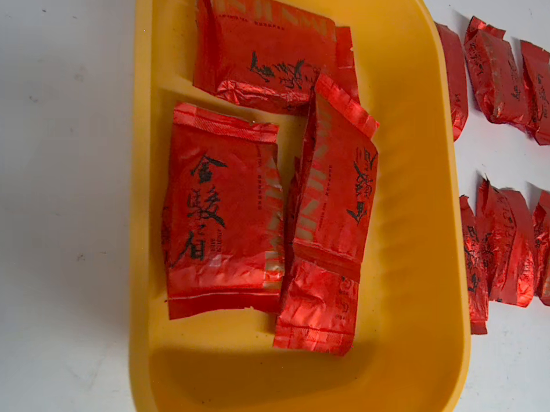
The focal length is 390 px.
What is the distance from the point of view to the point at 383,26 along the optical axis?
0.252 m

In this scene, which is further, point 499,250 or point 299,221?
point 499,250

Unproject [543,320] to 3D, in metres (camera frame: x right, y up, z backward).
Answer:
(0.246, -0.097, -0.312)

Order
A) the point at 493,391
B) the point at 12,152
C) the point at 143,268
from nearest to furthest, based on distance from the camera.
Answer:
1. the point at 143,268
2. the point at 12,152
3. the point at 493,391

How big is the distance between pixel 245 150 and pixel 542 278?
0.284 meters

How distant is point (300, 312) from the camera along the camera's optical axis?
210 mm

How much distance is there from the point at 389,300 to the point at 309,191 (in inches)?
3.40

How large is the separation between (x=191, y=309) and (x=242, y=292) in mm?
25

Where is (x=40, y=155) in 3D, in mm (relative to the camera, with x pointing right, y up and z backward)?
(-101, 19, -202)

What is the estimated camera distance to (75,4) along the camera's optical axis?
0.225 m

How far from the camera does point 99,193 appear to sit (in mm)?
207

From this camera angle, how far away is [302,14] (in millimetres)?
250

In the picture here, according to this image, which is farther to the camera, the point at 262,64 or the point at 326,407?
the point at 262,64

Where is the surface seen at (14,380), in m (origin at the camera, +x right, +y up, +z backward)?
(-0.104, -0.068, -0.176)

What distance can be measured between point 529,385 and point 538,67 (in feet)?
0.967

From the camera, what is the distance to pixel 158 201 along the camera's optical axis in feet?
0.699

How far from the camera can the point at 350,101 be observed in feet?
0.817

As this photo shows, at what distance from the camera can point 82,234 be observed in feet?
0.654

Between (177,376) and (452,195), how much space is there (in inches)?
6.71

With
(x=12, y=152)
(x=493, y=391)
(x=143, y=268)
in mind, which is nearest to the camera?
(x=143, y=268)

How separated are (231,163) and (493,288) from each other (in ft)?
0.724

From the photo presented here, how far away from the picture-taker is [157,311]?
0.200 m
